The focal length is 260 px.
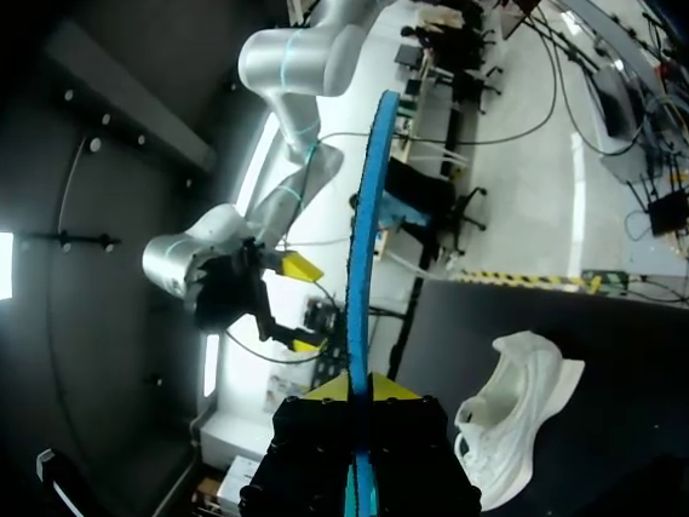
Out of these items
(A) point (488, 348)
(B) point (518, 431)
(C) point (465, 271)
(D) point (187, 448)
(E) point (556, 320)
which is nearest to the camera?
(B) point (518, 431)

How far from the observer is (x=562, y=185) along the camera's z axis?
103.8 centimetres

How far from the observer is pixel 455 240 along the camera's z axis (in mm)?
2353

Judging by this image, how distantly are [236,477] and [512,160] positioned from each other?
4.471m

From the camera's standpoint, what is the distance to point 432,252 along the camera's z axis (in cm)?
295.2

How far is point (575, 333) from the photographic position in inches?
8.47

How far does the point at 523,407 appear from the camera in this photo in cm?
18.8

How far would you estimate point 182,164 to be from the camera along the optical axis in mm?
2333

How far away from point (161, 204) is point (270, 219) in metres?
2.808

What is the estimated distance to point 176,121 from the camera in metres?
1.790

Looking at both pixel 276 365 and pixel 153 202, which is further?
pixel 276 365

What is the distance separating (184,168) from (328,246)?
2.093 meters

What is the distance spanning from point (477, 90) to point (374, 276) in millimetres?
2753

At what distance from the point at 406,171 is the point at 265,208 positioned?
5.929ft

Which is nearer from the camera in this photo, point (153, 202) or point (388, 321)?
point (153, 202)

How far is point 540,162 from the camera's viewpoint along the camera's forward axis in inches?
50.29

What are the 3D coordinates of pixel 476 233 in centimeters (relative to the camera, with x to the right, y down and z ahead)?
(118.6, -24.7, 209.1)

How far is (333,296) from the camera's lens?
3.200m

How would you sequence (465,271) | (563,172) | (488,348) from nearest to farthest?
(488,348)
(563,172)
(465,271)

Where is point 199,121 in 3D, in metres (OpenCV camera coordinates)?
(-1.875, -1.773, 2.549)

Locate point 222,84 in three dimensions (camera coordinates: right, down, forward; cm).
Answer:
(-172.2, -243.4, 263.6)

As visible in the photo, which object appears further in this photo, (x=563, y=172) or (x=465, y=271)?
(x=465, y=271)

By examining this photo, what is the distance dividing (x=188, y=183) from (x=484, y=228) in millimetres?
3389
